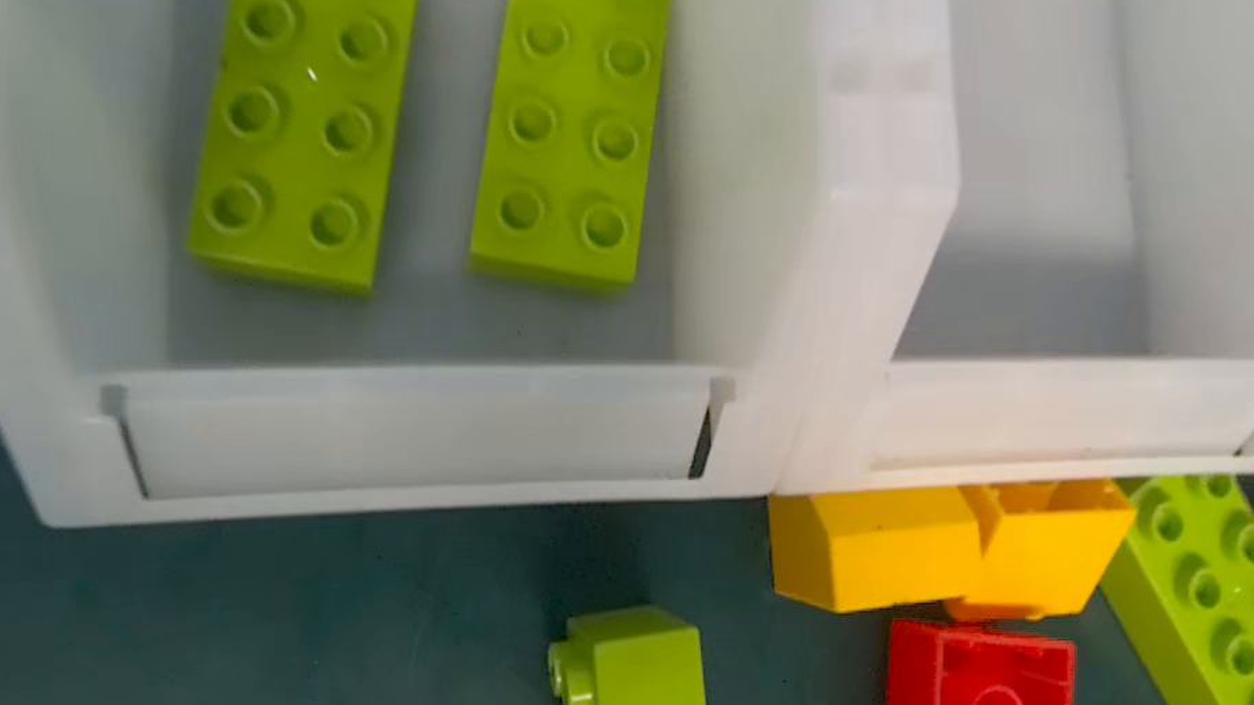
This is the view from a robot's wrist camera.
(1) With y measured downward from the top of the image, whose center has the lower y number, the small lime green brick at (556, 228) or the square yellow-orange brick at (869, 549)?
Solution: the small lime green brick
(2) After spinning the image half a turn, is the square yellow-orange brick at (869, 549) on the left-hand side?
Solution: yes
